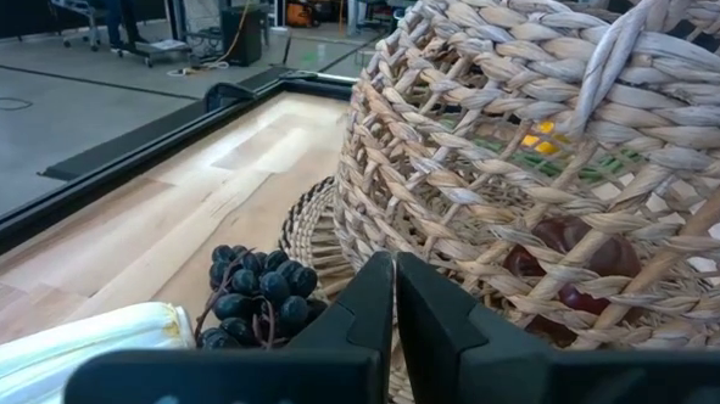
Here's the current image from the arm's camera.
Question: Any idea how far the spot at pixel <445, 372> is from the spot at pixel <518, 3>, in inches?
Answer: 5.3 inches

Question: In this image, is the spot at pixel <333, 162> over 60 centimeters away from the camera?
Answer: No

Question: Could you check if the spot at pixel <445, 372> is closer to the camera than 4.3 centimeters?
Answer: No

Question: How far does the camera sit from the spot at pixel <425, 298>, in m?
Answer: 0.076 meters

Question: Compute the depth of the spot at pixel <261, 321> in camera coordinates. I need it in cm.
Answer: 17.7 centimeters

